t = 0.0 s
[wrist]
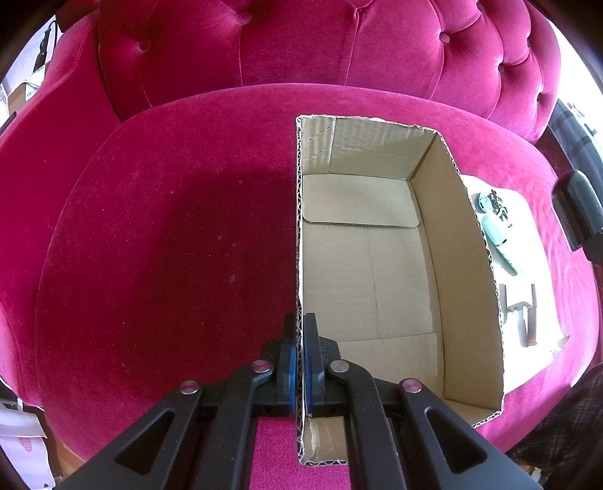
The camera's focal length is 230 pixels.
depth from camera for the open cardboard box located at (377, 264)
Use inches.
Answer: 7
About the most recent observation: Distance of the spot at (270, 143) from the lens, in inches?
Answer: 9
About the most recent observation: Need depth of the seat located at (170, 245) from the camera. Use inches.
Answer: 7
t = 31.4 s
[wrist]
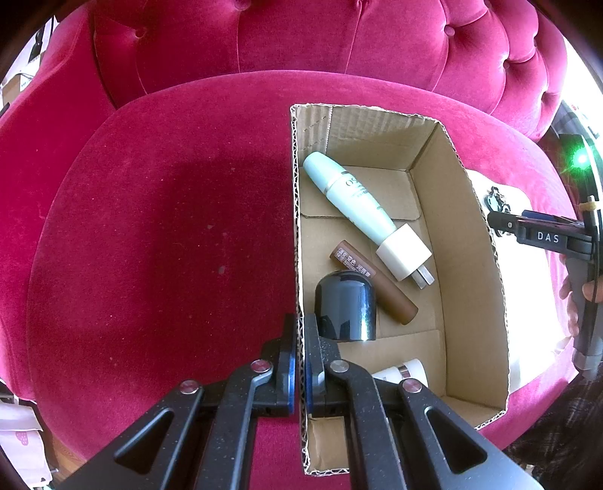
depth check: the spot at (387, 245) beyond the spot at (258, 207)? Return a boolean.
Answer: False
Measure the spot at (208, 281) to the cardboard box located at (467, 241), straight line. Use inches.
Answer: 7
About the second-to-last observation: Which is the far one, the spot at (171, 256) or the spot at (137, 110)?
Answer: spot at (137, 110)
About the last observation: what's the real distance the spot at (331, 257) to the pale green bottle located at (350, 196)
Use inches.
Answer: 2
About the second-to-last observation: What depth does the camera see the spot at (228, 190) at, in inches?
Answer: 8
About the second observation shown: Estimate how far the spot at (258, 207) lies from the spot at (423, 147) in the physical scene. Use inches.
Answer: 6
